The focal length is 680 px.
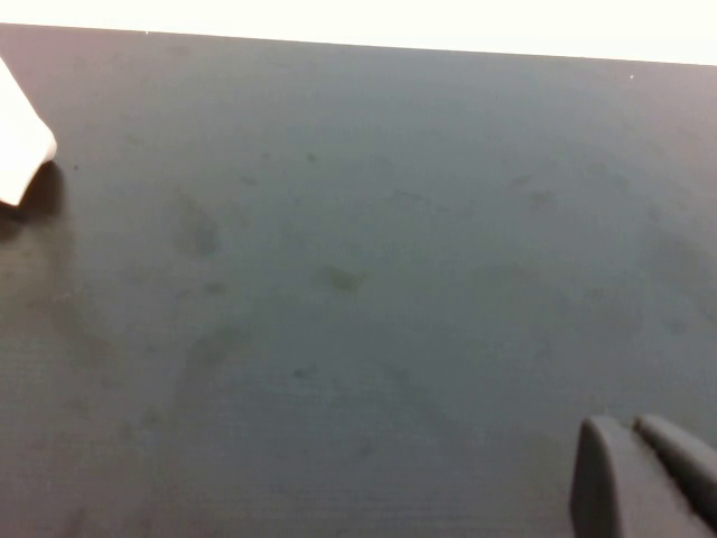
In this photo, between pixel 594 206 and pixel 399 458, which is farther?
pixel 594 206

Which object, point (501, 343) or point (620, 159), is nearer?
point (501, 343)

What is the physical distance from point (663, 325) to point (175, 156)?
0.293 metres

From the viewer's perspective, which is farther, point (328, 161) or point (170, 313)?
point (328, 161)

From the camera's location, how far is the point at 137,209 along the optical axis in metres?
0.378

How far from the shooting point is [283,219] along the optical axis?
38.1 centimetres

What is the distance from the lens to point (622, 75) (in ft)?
1.819

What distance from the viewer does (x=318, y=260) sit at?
357mm

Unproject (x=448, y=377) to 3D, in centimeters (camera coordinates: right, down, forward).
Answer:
(4.1, 4.2, 30.4)

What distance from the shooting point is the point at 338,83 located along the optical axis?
51.0 cm

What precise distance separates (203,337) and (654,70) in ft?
1.498

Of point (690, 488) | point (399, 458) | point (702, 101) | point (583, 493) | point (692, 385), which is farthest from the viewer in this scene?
point (702, 101)

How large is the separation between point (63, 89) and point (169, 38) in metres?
0.109

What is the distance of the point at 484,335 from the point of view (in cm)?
32.5

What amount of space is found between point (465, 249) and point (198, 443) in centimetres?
17.9

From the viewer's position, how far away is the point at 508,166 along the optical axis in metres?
0.439

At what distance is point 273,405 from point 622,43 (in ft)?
1.570

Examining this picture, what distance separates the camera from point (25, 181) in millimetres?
370

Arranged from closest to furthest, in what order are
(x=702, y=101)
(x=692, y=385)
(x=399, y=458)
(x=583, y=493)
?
(x=583, y=493), (x=399, y=458), (x=692, y=385), (x=702, y=101)

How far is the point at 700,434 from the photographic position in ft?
0.949

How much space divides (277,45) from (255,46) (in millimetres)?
17

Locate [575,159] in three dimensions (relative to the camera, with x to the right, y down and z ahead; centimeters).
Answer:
(14.4, -8.2, 45.1)

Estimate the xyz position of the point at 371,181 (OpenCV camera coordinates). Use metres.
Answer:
(0.009, -0.063, 0.416)
